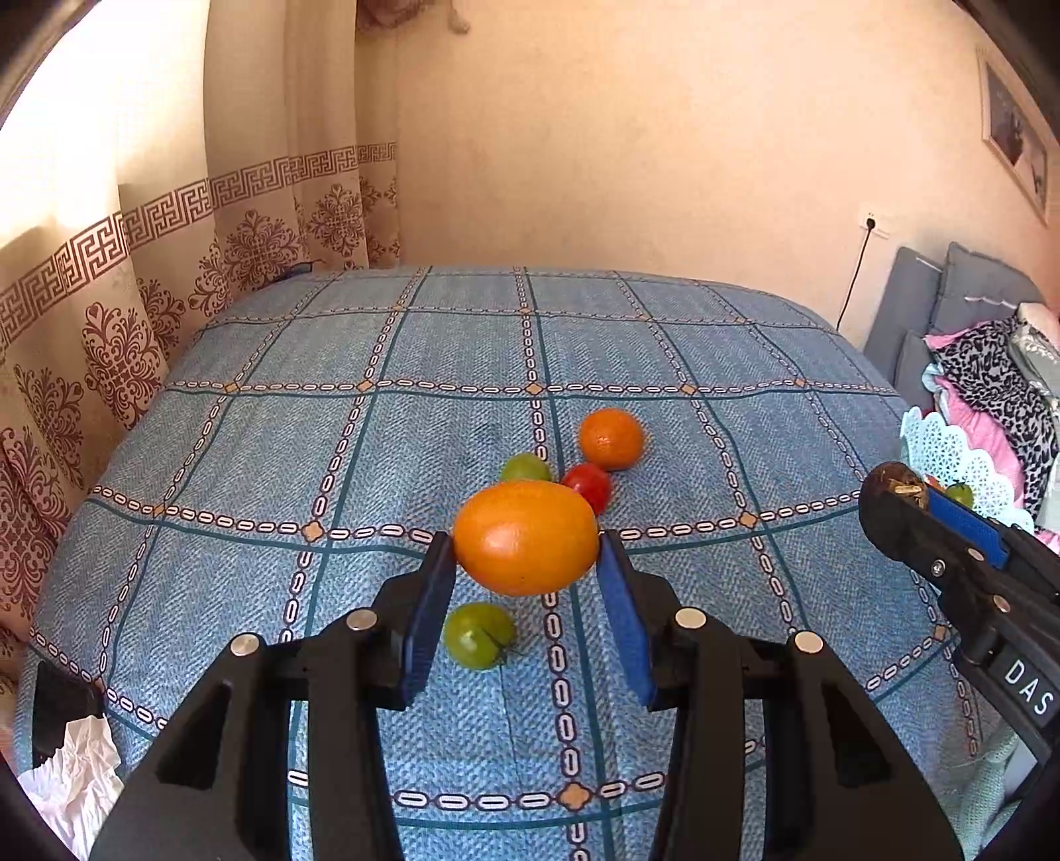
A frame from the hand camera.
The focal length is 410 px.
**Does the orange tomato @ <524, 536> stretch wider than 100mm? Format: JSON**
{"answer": false}

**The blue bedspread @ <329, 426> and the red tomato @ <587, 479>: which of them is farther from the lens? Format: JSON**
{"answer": "blue bedspread"}

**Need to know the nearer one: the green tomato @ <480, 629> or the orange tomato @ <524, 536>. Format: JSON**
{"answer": "orange tomato"}

